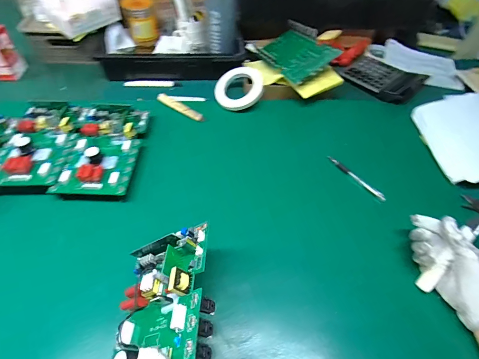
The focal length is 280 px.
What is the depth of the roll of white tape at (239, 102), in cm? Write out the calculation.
Opposite edges: (214, 89), (263, 88)
Physical size parallel to the image plane ≈ 11.9 cm
Size in pixels = √((263 - 214)² + (89 - 88)²) = 49 px
Depth = focal length · physical size / size in pixels = 280 · 11.9 / 49 = 68.0 cm
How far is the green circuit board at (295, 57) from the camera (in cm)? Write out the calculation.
Opposite edges: (258, 49), (341, 52)
Physical size parallel to the image plane ≈ 21.1 cm
Size in pixels = √((341 - 258)² + (52 - 49)²) = 83 px
Depth = focal length · physical size / size in pixels = 280 · 21.1 / 83 = 71.2 cm
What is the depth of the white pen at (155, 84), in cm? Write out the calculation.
Opposite edges: (123, 84), (180, 84)
Physical size parallel to the image plane ≈ 14.8 cm
Size in pixels = 180 - 123 = 57 px
Depth = focal length · physical size / size in pixels = 280 · 14.8 / 57 = 72.7 cm
